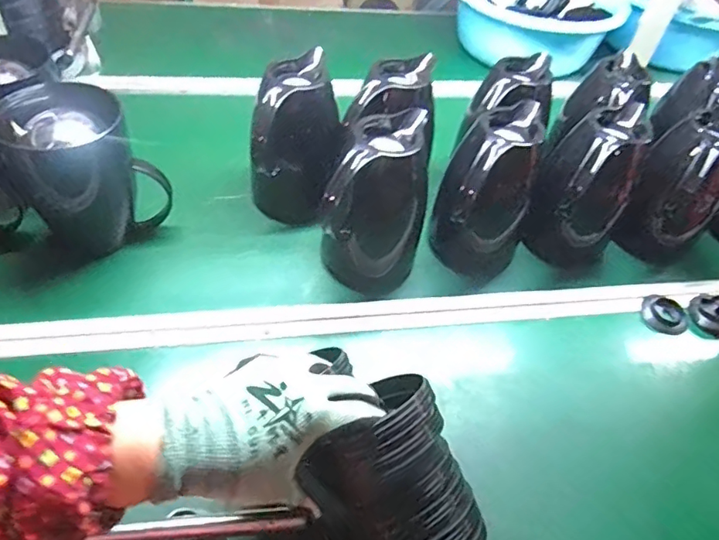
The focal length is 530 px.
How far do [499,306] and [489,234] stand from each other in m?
0.10

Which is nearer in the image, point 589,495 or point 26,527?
point 26,527

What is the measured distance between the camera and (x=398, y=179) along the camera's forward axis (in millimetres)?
609

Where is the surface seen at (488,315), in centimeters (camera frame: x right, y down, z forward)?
(16.5, 5.8, 67.0)

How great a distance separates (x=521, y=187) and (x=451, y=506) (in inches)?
16.19

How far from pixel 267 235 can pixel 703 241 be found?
63.8 centimetres

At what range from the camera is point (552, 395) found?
0.64 meters

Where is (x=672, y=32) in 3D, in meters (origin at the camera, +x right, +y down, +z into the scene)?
(0.611, -0.464, 1.026)

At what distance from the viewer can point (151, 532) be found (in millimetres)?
418

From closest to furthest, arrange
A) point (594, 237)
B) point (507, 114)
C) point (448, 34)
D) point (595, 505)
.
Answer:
point (595, 505) → point (507, 114) → point (594, 237) → point (448, 34)

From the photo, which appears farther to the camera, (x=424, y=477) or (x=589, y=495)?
(x=589, y=495)

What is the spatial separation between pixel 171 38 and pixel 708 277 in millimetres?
1048

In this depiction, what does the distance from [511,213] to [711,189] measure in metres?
0.27

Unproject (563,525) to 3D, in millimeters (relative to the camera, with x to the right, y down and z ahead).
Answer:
(203, 253, 521)

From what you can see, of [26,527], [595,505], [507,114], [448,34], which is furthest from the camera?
[448,34]

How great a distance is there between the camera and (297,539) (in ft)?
1.52

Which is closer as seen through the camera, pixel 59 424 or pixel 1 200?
pixel 59 424

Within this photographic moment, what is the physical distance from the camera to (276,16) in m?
1.13

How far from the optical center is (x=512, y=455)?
0.57m

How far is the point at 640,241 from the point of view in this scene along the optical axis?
72.4 centimetres

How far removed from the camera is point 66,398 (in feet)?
1.01

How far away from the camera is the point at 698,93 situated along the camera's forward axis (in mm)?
750

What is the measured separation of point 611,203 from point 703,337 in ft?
0.70
